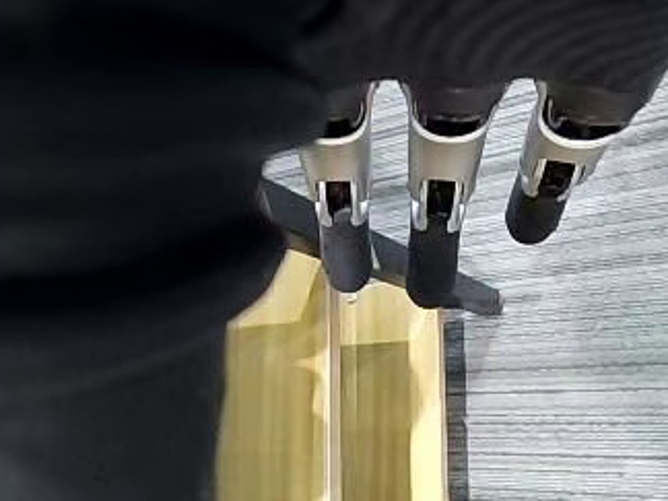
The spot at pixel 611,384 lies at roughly 51.5 cm from the camera.
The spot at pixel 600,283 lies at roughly 53.6 cm from the camera.
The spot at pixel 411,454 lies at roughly 51.0 cm from the camera.
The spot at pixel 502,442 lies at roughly 55.8 cm from the camera.
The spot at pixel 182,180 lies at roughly 5.1 cm from the camera.
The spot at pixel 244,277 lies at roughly 5.9 cm from the camera.
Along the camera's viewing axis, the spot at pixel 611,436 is 50.7 cm out.
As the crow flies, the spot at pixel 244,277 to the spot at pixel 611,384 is 53.3 cm.
